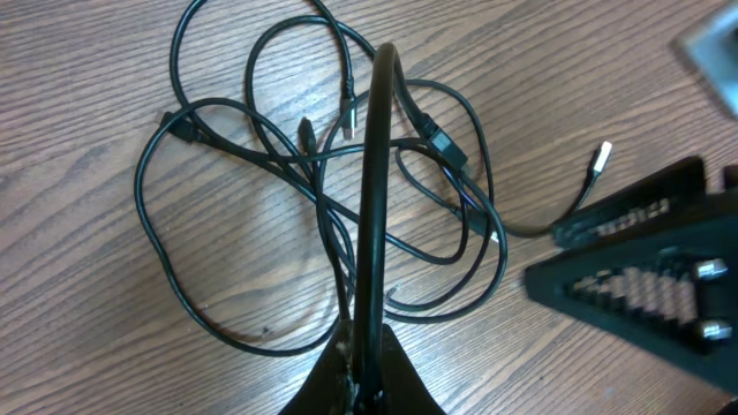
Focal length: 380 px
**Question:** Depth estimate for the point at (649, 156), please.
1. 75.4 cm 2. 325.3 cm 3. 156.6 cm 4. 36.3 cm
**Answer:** 4

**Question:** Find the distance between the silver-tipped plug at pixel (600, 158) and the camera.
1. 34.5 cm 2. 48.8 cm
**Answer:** 1

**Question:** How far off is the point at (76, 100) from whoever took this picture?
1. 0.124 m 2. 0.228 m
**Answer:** 2

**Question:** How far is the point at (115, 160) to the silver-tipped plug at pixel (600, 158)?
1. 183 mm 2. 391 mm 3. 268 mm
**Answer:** 2

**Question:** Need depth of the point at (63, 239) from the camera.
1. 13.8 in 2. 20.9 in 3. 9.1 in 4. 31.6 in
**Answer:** 3

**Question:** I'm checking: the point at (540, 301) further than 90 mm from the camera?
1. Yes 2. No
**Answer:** 1

